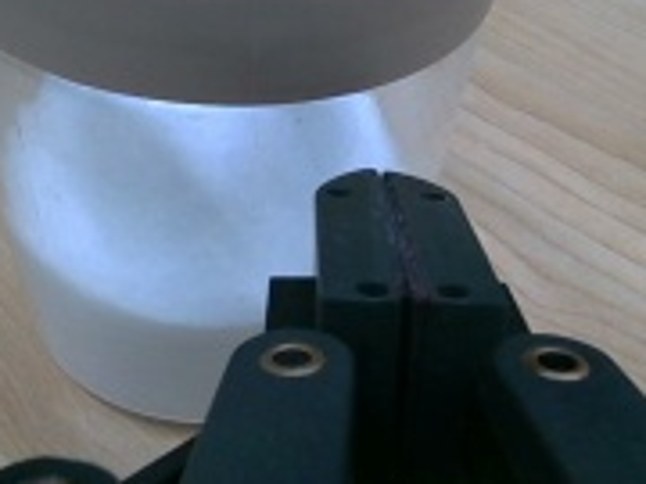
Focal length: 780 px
Prompt: How far is point column 339, row 331 from me, looking through this camera?
Response: It's 80 millimetres away.

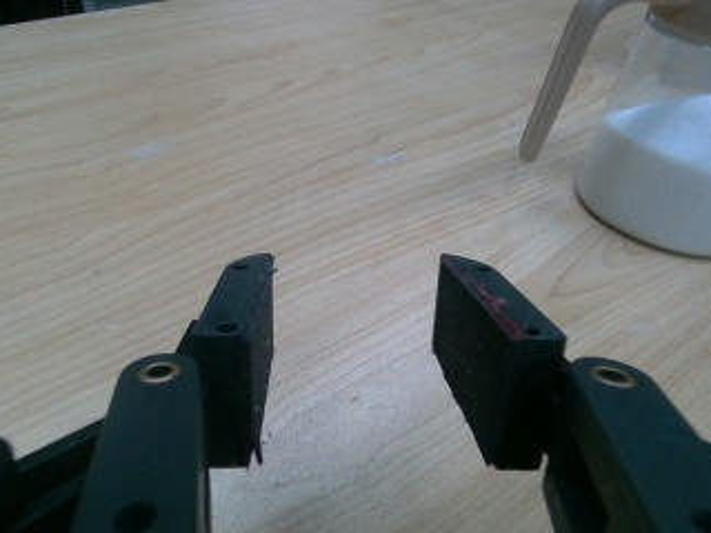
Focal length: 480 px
Prompt: How far is the jar seen at column 687, row 156 from me, looking through this camera?
Response: It's 187 millimetres away.

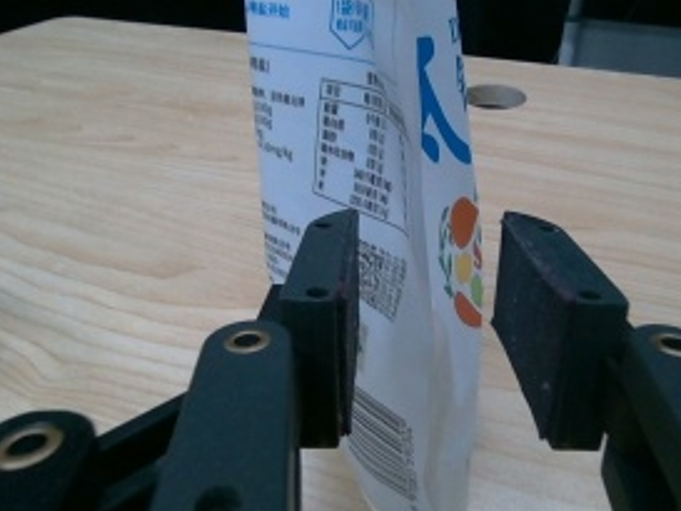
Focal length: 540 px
Prompt: How far is point column 647, row 180 from me, looking through this camera?
Response: It's 282 millimetres away.

